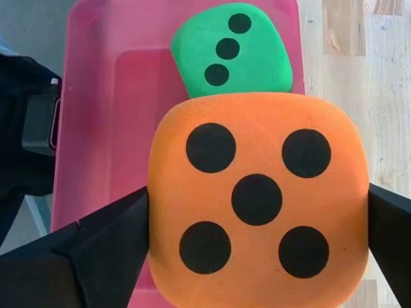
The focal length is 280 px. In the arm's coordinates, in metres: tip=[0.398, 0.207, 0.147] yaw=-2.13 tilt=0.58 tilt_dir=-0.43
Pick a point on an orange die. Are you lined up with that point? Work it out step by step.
Orange die: at (255, 224)
Where the gripper would land: (262, 200)
Offset right in the image ≈ -0.003 m
Offset up in the image ≈ -0.008 m
Image right, in the arm's axes = (cos(yaw), sin(yaw)) = (cos(-2.13), sin(-2.13)) = (-0.531, -0.848)
Image up, in the arm's axes = (-sin(yaw), cos(yaw)) = (0.848, -0.531)
Move = offset right * image right + offset up * image up = -0.003 * (-0.531, -0.848) + (-0.008) * (0.848, -0.531) = (-0.005, 0.007) m
Target = tip + move = (0.398, 0.207) + (-0.005, 0.007) = (0.393, 0.214) m
Distance to move = sqrt((-0.005)^2 + 0.007^2) = 0.009 m
Lined up (within 0.02 m)? 0.009 < 0.02, so yes
